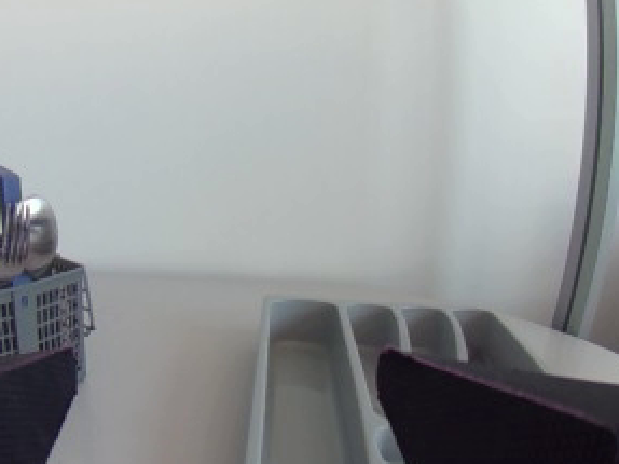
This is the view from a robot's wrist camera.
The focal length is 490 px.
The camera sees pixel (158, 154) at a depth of 750 millimetres.
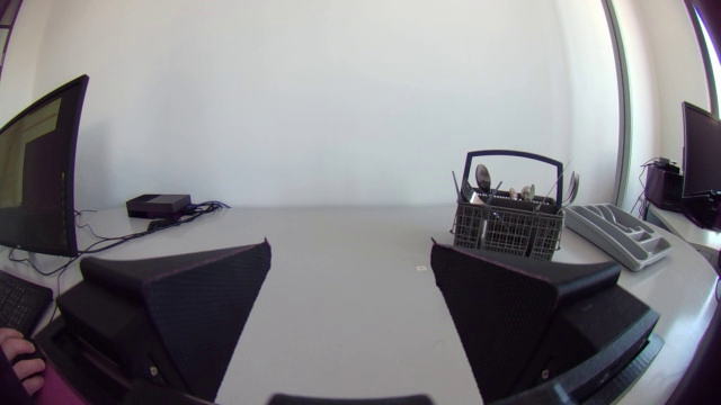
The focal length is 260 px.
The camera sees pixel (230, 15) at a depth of 664 millimetres.
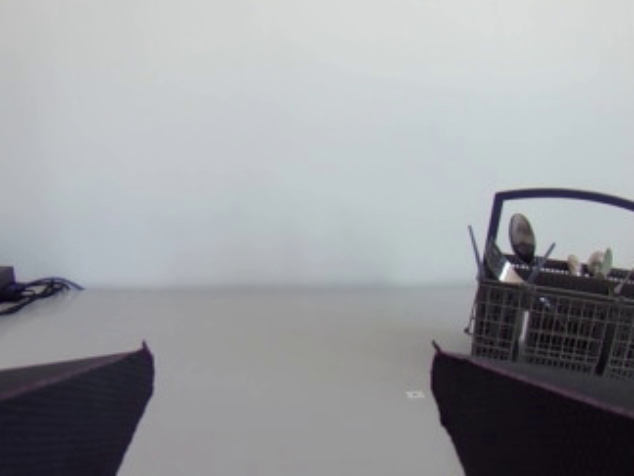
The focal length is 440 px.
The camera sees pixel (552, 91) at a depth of 782 millimetres.
